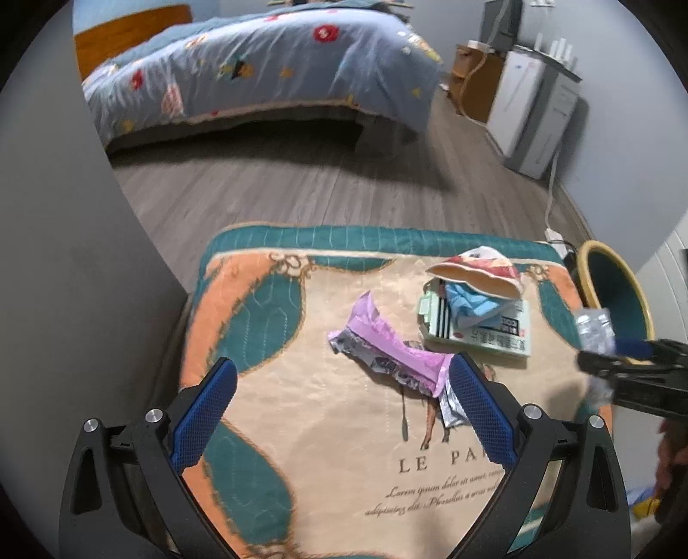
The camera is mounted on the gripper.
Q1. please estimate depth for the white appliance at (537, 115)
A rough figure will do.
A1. Approx. 71 cm

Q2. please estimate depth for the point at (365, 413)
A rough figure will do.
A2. Approx. 21 cm

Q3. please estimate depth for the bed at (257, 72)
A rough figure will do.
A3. Approx. 62 cm

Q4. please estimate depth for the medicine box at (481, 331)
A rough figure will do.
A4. Approx. 24 cm

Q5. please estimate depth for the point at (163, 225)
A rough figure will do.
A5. Approx. 64 cm

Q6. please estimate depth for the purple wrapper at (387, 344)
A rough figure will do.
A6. Approx. 22 cm

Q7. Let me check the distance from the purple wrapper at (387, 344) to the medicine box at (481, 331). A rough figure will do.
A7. Approx. 10 cm

